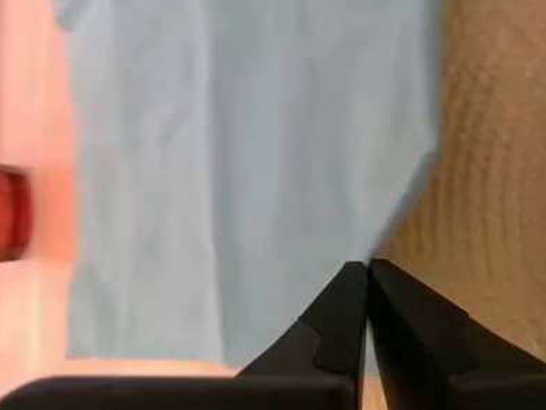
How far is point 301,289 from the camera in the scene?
174 millimetres

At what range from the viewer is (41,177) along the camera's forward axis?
0.305 meters

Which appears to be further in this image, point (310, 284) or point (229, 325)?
point (229, 325)

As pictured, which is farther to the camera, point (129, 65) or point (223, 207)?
point (129, 65)

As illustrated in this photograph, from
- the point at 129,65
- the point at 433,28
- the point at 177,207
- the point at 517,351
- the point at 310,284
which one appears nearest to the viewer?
the point at 517,351

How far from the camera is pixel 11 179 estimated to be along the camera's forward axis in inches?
12.33

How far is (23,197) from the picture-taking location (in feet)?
1.025

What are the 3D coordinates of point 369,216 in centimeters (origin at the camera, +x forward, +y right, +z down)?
(15.6, 3.4, 0.4)

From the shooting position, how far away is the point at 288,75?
7.10 inches

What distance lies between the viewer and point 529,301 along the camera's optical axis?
0.404 feet

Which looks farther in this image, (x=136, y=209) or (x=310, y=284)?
(x=136, y=209)

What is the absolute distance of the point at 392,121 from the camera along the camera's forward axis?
0.151 metres

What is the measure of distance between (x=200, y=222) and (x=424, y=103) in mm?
114

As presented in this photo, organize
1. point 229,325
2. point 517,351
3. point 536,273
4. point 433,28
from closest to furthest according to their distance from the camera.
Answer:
point 517,351
point 536,273
point 433,28
point 229,325

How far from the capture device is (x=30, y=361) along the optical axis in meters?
0.309

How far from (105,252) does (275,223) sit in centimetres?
11.9

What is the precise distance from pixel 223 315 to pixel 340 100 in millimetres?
104

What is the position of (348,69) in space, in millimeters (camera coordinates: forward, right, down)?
(163, 28, -49)

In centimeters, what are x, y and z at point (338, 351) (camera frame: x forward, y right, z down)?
(6.2, 0.9, 2.0)

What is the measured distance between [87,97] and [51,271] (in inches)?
4.29

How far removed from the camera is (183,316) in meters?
0.218

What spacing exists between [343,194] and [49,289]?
217 millimetres

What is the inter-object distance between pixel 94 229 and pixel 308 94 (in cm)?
15.5
